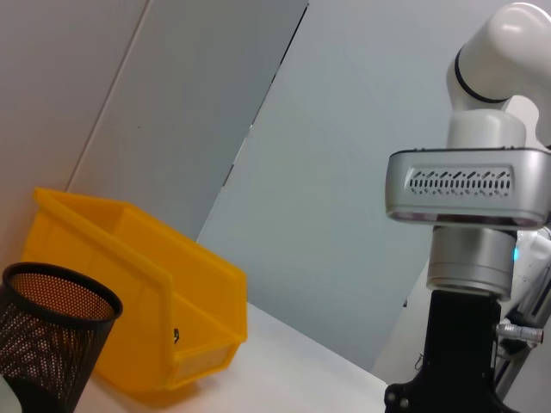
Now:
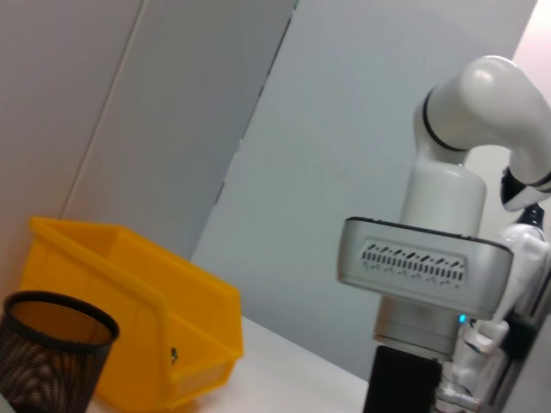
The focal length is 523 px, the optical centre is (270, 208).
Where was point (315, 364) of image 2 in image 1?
[318, 352]
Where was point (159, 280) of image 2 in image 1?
[164, 260]
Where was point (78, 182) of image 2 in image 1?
[85, 155]
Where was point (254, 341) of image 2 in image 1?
[257, 326]
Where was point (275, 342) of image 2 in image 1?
[278, 329]
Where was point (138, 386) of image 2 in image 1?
[138, 366]
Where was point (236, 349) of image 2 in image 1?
[240, 333]
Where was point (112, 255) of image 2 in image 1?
[117, 232]
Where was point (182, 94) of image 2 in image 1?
[196, 69]
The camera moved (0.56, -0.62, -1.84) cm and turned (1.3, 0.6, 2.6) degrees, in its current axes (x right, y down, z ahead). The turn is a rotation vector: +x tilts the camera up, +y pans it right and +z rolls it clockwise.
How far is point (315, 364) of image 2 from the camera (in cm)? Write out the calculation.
Match in image 1: (318, 352)
Lens distortion: small
Corrected for the turn = (318, 352) rotated by (-1.3, -0.6, -2.6) degrees = (320, 362)
Shift in x = 320 - 315 = 5 px, too small to triangulate
Depth by eye ~ 83.3 cm
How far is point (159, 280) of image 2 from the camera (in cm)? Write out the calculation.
Match in image 1: (164, 260)
Lens distortion: small
Corrected for the turn = (164, 260) rotated by (-1.3, -0.6, -2.6) degrees = (161, 277)
Shift in y = 277 - 280 = -3 px, too small to triangulate
Depth by eye ~ 61.5 cm
